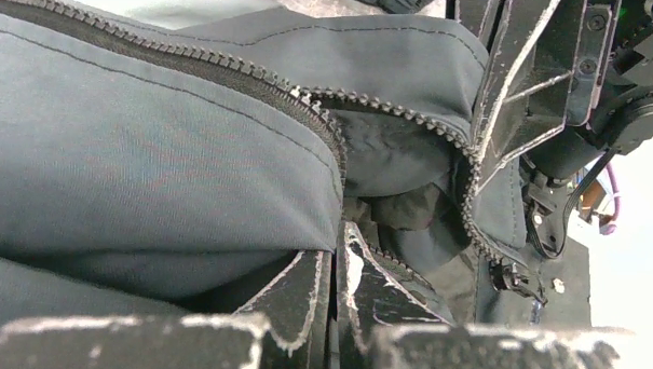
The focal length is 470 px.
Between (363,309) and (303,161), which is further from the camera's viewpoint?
(303,161)

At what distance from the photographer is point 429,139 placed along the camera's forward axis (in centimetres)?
15.6

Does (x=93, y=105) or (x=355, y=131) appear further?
(x=355, y=131)

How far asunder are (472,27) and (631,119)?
0.22 m

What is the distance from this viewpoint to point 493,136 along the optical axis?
0.17 m

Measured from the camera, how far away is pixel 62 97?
125 millimetres

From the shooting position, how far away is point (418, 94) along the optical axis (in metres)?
0.15

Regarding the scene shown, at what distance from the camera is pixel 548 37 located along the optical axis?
0.19m

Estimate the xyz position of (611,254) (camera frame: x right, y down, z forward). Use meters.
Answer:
(0.260, 0.064, 0.415)

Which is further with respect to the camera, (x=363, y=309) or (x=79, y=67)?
(x=79, y=67)

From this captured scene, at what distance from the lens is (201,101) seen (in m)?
0.13

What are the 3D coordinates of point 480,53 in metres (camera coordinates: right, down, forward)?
(0.056, -0.048, 0.166)

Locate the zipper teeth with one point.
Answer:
[201, 50]

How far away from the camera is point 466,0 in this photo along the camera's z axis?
0.18 m

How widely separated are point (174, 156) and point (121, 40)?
0.04 metres

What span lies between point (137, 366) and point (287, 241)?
87mm

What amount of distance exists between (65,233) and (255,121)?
56mm

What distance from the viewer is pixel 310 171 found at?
12.6cm
